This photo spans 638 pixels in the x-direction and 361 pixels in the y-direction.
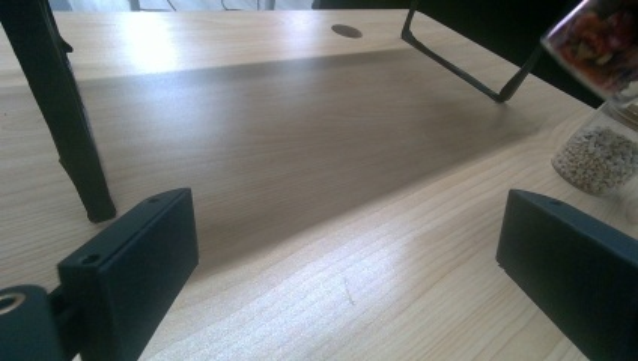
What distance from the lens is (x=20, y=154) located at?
0.665 feet

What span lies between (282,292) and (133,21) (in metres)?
0.35

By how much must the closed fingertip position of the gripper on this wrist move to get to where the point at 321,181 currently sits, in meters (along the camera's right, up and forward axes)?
(-0.008, 0.008, 0.131)

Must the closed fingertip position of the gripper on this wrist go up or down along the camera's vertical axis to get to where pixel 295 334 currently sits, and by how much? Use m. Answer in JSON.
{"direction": "down", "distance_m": 0.069}

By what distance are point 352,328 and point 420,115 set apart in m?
0.24

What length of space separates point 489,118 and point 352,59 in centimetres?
17.7

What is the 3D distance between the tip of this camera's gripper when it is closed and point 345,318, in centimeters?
9.0

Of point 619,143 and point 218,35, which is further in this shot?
point 218,35

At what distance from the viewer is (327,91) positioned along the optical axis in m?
0.34

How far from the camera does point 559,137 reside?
0.38 m

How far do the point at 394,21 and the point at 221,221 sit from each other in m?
0.49

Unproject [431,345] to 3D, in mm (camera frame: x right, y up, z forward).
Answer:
(60, -87, 173)

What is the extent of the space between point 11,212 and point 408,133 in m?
0.30

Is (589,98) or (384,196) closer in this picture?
(384,196)

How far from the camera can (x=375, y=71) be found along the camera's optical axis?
0.40 meters

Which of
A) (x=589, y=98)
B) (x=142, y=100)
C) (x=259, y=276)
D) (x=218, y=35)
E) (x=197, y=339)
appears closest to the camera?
(x=197, y=339)

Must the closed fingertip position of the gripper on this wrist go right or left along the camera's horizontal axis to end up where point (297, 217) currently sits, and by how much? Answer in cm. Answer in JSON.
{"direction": "left", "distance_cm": 2.4}

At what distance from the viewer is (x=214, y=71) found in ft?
1.05

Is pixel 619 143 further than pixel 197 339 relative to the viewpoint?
Yes

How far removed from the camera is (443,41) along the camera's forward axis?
1.738 feet

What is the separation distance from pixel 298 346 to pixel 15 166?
19.9 centimetres

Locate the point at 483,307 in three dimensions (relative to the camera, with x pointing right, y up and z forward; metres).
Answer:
(0.099, -0.076, 0.197)

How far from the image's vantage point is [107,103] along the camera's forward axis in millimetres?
254

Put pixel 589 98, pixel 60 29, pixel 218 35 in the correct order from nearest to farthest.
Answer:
pixel 60 29, pixel 218 35, pixel 589 98

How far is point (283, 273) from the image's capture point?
18.6 cm

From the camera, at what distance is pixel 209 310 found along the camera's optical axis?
163 mm

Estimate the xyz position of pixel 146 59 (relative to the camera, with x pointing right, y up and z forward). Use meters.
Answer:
(-0.164, 0.116, 0.309)
